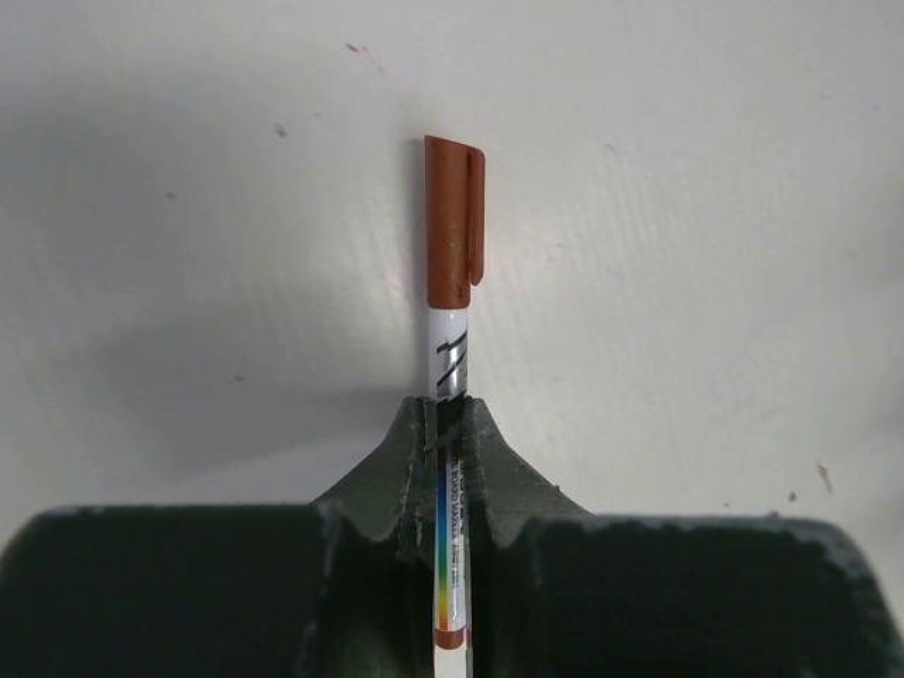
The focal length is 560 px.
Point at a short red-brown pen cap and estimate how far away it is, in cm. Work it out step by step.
Position in the image: (456, 173)
Edges: (453, 141), (457, 308)
Span in the image = sqrt((457 - 453)^2 + (308 - 141)^2) = 167 px
True span: about 3.9 cm
Distance = focal length * true span / span in the image = 560 * 3.9 / 167 = 13.1 cm
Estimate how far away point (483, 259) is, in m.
0.15
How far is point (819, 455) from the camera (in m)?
0.20
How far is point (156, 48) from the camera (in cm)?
12.1
